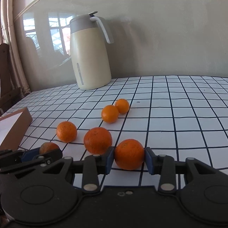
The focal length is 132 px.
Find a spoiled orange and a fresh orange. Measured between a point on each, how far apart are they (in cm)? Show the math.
Spoiled orange: pixel (48, 147), depth ≈ 16.2 cm
Fresh orange: pixel (129, 153), depth ≈ 12.8 cm
Gap across the image ≈ 11.9 cm
Depth gap = 16.2 - 12.8 = 3.4 cm
Distance = sqrt(gap across the image^2 + depth gap^2) = sqrt(11.9^2 + 3.4^2) = 12.4 cm
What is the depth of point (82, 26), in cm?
32.6
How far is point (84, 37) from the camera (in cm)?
34.6
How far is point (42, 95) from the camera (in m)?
0.512
